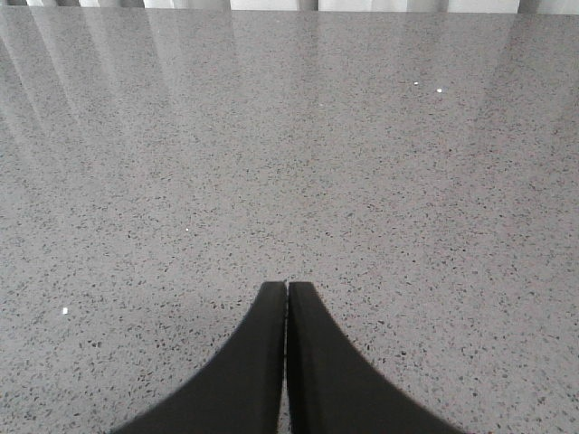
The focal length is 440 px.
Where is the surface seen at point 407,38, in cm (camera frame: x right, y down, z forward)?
(15.8, -21.9, 58.5)

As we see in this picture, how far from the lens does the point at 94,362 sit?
0.280m

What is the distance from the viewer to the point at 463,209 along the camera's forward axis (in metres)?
0.365

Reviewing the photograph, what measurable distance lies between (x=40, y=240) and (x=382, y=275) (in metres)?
0.265

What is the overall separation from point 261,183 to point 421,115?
0.620 feet

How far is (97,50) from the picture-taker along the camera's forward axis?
584 mm

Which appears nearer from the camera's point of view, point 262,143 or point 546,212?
point 546,212

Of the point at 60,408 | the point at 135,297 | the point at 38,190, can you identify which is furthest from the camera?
the point at 38,190

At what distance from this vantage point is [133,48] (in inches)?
23.07

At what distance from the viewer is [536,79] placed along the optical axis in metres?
0.504

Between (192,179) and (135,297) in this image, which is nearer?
(135,297)

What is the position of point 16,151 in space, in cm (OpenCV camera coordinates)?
(-26.2, -5.3, 43.7)

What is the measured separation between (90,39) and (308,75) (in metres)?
0.312

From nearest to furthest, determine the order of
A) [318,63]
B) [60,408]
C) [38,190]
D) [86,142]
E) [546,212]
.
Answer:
[60,408] < [546,212] < [38,190] < [86,142] < [318,63]

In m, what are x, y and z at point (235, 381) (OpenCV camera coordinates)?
(-0.008, 0.027, 0.069)

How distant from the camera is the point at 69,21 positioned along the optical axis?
0.649m

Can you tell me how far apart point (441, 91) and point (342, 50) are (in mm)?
144

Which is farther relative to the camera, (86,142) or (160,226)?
(86,142)

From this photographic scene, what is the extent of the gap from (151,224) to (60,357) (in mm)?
118

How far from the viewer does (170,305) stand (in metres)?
0.308

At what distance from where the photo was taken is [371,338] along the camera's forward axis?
0.286 m

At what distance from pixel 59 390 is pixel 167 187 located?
0.181 meters

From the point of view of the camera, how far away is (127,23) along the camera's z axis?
2.102 feet
